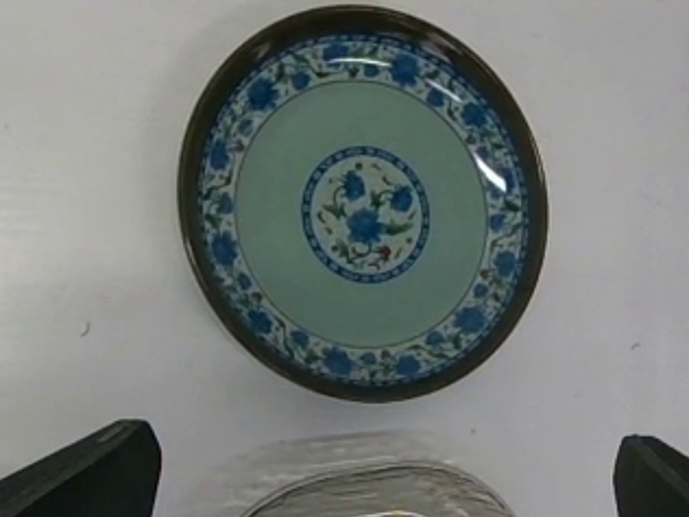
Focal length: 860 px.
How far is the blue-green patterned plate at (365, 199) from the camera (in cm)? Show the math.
Actual size ~ 14.9 cm
Edge pixels: (363, 7), (363, 398)
Size in pixels = 398 - 7 = 391 px
Depth = focal length * actual size / size in pixels = 860 * 14.9 / 391 = 32.8 cm
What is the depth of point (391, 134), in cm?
34.2
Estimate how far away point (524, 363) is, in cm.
37.0
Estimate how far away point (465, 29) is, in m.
0.359
